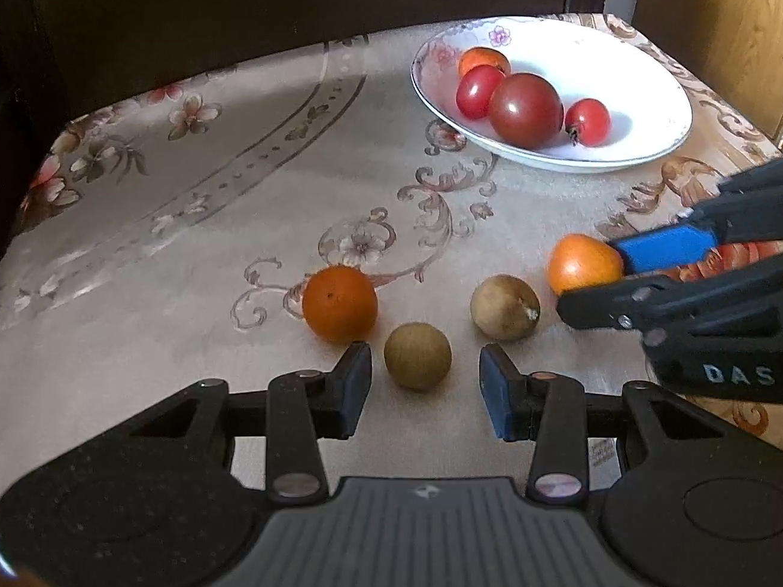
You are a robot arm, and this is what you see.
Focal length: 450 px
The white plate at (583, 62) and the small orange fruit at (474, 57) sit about 10.0 centimeters from each other.
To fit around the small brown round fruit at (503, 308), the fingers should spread 2.9 centimeters.
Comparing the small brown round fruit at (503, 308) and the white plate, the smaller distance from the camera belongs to the small brown round fruit.
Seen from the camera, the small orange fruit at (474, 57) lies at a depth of 27.1 centimeters.
